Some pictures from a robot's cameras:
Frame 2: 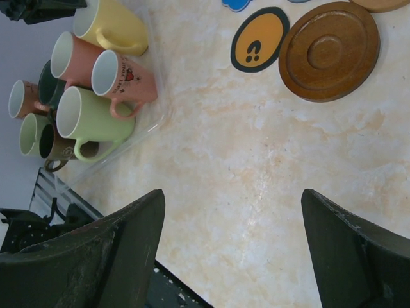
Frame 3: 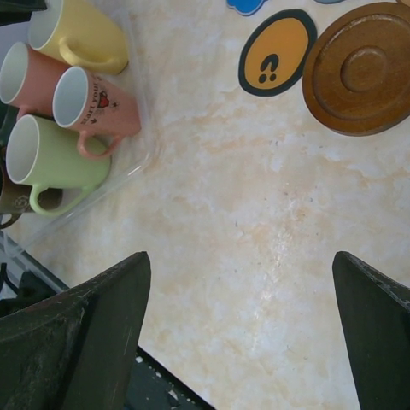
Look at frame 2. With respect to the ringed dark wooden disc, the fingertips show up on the left side of the frame.
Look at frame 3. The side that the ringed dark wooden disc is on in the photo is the right.
